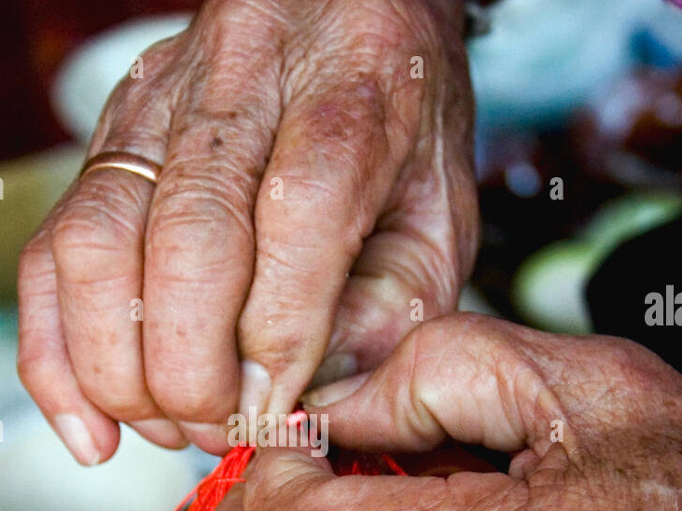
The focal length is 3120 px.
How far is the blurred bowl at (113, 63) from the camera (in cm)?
108.1
